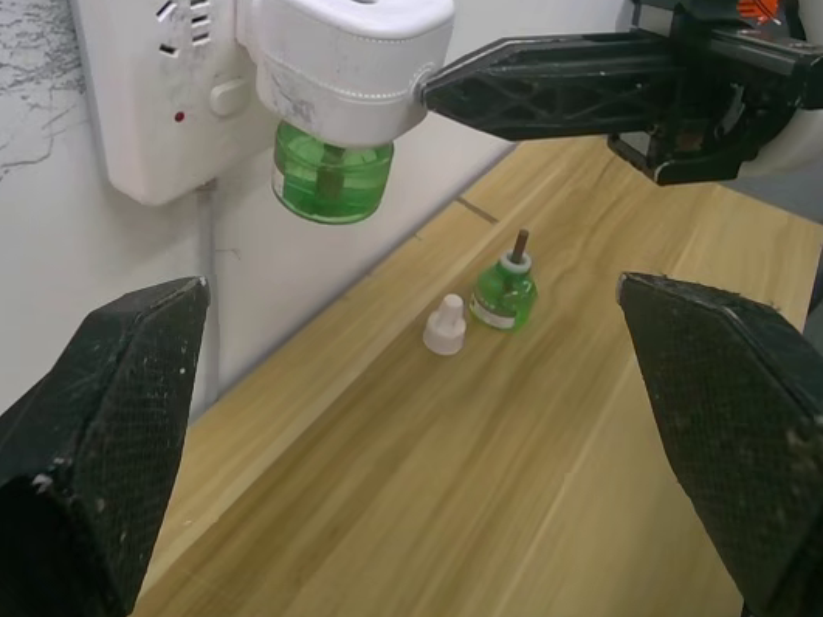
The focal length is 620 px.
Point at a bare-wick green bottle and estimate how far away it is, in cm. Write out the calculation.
Location: (502, 299)
Endpoints: (493, 325), (528, 234)
Size in the image = sqrt((528 - 493)^2 + (325 - 234)^2) = 97 px
Real size: about 7.0 cm
Distance = focal length * real size / size in the image = 620 * 7.0 / 97 = 44.7 cm
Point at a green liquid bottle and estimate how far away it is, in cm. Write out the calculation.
Location: (327, 183)
Endpoints: (274, 166), (383, 189)
Size in the image = sqrt((383 - 274)^2 + (189 - 166)^2) = 111 px
Real size: about 4.0 cm
Distance = focal length * real size / size in the image = 620 * 4.0 / 111 = 22.3 cm
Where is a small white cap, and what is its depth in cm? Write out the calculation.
Location: (445, 327)
Endpoints: (427, 319), (465, 329)
Size in the image = sqrt((465 - 427)^2 + (329 - 319)^2) = 39 px
Real size: about 2.6 cm
Distance = focal length * real size / size in the image = 620 * 2.6 / 39 = 41.3 cm
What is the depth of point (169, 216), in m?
0.270
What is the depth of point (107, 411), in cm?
6.4
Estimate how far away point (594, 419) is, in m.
0.392
